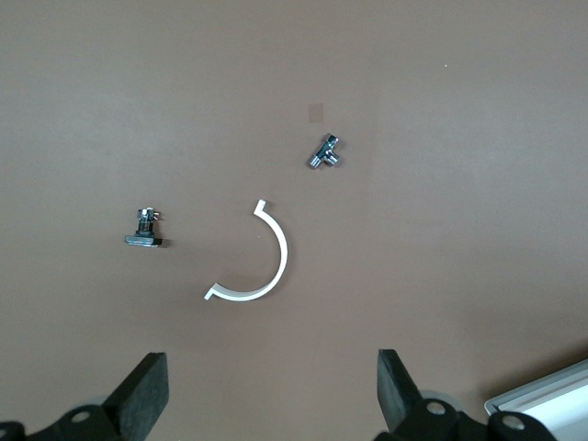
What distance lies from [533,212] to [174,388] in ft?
2.242

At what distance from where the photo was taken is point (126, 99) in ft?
1.950

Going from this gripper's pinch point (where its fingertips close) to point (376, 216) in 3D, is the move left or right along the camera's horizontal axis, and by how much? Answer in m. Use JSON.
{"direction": "right", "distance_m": 0.140}

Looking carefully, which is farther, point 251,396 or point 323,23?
point 251,396

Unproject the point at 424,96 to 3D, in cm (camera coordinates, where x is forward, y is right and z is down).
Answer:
(55.9, 20.2, -20.1)

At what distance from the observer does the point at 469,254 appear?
0.579 meters

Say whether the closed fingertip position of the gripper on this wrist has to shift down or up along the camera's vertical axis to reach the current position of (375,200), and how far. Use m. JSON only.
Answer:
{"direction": "up", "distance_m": 0.101}

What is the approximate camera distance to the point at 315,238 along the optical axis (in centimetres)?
59.5

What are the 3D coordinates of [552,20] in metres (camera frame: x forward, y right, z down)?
(0.533, 0.385, -0.307)

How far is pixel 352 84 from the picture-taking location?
0.565m

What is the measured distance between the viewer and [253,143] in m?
0.587

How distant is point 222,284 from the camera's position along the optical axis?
2.018ft

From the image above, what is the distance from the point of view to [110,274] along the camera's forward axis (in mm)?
628

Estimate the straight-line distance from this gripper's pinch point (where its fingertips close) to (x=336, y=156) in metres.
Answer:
0.444

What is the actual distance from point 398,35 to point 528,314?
498mm

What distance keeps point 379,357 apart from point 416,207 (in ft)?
1.534

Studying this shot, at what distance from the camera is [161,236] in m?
0.615

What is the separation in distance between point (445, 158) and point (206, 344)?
0.512m

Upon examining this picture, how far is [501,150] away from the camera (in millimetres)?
559

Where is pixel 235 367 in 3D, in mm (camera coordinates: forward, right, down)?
(629, -109, 254)

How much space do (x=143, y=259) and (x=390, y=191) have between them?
43.8cm

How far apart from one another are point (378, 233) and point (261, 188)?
20.8 centimetres

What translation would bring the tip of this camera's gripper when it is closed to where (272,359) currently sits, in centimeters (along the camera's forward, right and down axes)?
(45.8, -3.3, 17.5)

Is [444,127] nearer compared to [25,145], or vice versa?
[444,127]

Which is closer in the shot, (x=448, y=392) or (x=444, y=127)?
(x=444, y=127)
